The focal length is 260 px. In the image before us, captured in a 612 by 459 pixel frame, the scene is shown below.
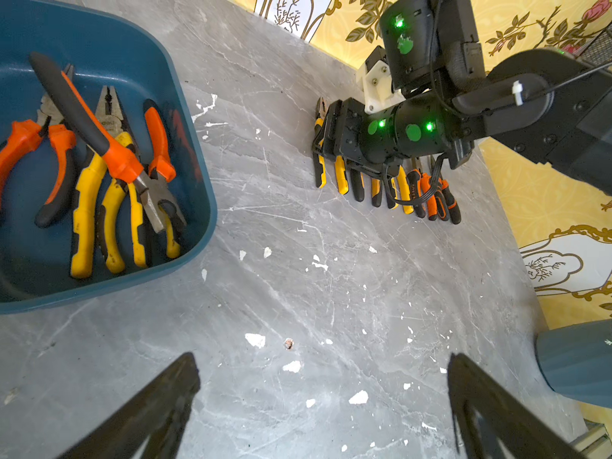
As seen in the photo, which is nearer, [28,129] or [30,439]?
[30,439]

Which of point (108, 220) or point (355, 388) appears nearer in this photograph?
point (108, 220)

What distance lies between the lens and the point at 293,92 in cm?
43.3

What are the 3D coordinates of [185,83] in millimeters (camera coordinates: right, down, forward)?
(-157, -179, 340)

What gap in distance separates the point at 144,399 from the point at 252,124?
0.35 meters

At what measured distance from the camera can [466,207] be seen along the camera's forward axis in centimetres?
56.3

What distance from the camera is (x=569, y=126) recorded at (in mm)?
165

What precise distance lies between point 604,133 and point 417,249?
29.3 centimetres

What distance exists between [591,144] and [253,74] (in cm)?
41.0

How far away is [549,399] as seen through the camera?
452 mm

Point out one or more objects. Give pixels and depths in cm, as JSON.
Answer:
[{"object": "pliers", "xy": [109, 190], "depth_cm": 24.3}, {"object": "storage box", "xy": [196, 190], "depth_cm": 24.8}]

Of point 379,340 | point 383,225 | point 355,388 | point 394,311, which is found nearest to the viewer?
point 355,388

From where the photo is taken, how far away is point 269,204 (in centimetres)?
33.2

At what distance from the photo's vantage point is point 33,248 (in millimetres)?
215

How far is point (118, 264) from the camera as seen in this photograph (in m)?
0.23

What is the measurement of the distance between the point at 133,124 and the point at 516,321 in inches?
27.60

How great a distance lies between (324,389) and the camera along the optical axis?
280 mm

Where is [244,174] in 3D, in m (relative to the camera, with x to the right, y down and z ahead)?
(-0.078, -0.067, 0.332)
